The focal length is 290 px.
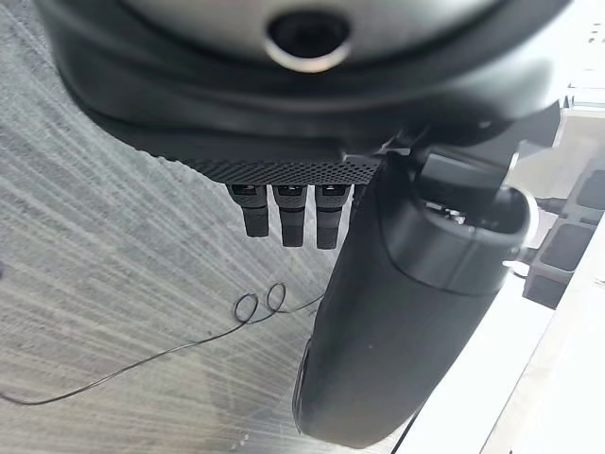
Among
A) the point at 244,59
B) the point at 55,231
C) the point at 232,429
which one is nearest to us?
the point at 244,59

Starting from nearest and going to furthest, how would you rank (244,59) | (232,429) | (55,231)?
(244,59), (55,231), (232,429)

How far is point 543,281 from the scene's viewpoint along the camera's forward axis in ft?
3.375

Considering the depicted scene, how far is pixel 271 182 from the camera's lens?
107mm

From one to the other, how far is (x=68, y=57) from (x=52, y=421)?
88.2 centimetres

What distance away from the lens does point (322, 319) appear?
8.0 cm

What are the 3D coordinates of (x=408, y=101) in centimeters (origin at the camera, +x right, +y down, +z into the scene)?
(1.6, -2.3, 4.9)

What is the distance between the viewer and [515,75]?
1.76 inches

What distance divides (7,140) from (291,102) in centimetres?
61.1

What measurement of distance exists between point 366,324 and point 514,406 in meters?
1.019

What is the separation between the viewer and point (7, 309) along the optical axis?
1.624 ft

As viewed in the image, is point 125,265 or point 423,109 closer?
point 423,109

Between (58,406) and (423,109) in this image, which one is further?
(58,406)

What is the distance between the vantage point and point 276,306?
3.020 ft

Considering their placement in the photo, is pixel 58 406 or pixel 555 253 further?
pixel 555 253

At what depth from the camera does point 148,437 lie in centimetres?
78.5

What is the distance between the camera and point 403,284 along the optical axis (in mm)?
62

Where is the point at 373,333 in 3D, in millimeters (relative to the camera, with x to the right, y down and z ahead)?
(14, 23, 68)

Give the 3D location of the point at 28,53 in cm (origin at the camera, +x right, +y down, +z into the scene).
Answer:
(-42.0, -26.8, 40.5)

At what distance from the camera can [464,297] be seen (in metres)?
0.062

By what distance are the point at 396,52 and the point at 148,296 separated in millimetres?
745

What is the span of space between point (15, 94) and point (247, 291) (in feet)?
1.997

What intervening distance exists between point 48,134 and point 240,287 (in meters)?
0.515
